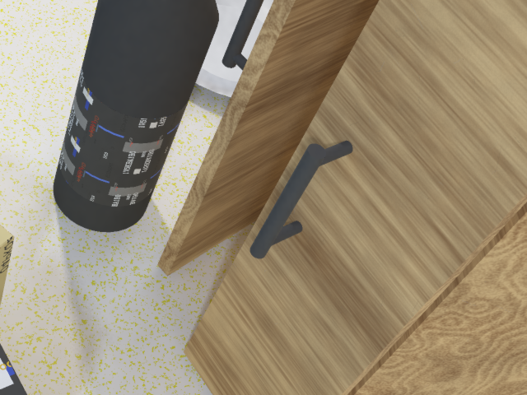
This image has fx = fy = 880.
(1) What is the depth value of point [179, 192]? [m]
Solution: ~0.842 meters
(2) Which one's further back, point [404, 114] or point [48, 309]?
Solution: point [48, 309]
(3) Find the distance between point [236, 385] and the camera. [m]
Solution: ~0.686 meters
